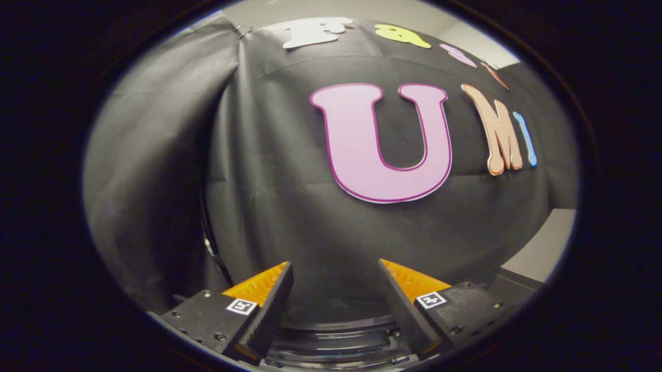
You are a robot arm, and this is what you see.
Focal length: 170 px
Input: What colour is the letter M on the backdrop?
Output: The letter M is a peachy orange.
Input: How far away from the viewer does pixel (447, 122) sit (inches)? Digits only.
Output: 11.3
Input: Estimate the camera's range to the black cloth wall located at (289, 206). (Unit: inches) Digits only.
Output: 12.3
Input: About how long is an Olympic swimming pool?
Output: An Olympic swimming pool is 50 metres long.
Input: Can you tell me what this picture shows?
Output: A fisheye view from a gripper with two orange-tipped fingers, facing a black cloth backdrop with colourful cut-out letters on it.
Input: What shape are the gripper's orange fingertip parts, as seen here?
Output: Roughly triangular, tapering to points.
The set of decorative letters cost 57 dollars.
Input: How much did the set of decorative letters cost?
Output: 57 dollars
